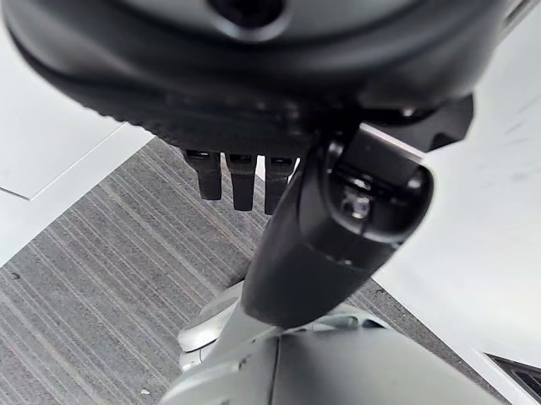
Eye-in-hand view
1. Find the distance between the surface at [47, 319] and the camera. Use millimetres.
572mm
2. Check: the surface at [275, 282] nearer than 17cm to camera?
yep
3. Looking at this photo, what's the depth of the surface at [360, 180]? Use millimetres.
57mm
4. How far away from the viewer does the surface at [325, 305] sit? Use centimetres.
7.0cm
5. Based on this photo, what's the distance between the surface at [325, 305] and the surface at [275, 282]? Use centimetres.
1.5cm
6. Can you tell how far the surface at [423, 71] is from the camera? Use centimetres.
4.6cm
